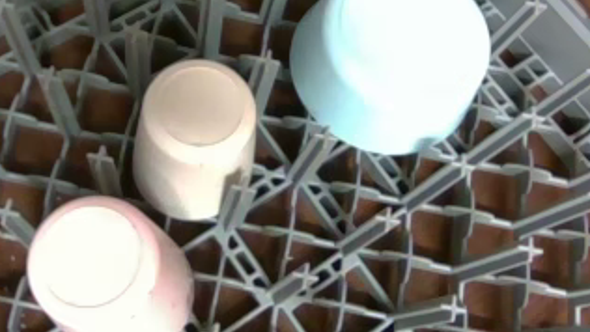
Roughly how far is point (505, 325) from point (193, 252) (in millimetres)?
201

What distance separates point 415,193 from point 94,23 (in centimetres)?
23.4

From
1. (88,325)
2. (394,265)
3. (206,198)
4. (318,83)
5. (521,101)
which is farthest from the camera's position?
(521,101)

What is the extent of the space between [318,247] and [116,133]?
15.0 centimetres

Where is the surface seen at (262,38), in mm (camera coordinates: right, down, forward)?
(-24, -89, 421)

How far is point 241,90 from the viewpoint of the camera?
0.306 metres

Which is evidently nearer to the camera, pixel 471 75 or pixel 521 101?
pixel 471 75

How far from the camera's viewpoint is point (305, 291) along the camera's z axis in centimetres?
37.6

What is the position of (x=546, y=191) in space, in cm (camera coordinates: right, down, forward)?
(16.3, 1.7, 42.5)

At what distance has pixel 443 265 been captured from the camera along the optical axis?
40.3 centimetres

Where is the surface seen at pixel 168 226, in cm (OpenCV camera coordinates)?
(-7.8, 3.7, 36.7)

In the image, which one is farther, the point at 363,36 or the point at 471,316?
the point at 471,316

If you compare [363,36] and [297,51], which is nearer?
[363,36]

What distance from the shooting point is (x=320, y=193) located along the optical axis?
15.68 inches

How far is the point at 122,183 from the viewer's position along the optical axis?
0.369 m

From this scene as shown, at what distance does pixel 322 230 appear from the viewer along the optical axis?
39.5 cm

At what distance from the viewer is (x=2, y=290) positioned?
0.350 meters

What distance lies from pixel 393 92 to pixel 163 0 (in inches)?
6.94

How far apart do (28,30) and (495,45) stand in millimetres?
326

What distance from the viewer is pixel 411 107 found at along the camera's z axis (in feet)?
1.140

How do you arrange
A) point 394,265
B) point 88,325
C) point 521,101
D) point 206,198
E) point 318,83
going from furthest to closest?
point 521,101 > point 394,265 > point 318,83 > point 206,198 > point 88,325

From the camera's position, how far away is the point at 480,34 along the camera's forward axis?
1.183 ft

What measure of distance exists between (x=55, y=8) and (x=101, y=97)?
8.1 cm
